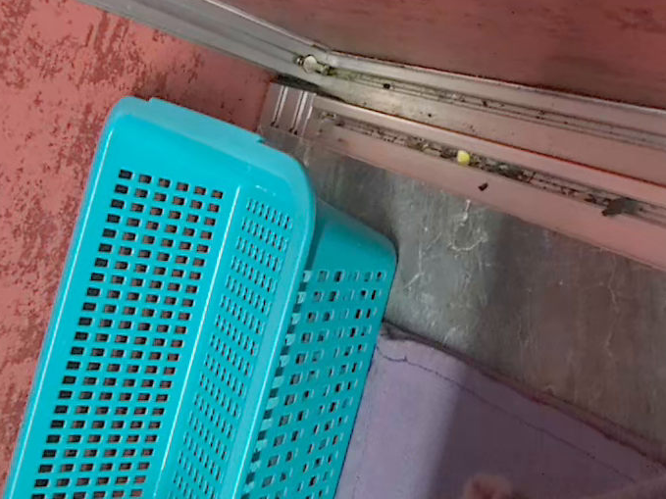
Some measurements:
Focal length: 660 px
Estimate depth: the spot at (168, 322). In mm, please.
The distance between the lens and the spot at (168, 322) is 573 mm.
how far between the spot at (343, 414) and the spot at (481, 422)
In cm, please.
The Euclidean distance from the spot at (343, 414) to the spot at (481, 422) measures 9.4 cm.
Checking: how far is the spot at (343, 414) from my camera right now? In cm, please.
The camera is separated from the spot at (343, 414) by 42.1 cm.
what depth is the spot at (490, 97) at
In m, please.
Relative to the camera, the spot at (490, 97) sits at a depth of 0.442 m.
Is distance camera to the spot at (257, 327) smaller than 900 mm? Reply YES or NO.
YES
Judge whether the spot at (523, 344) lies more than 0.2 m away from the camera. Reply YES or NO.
YES
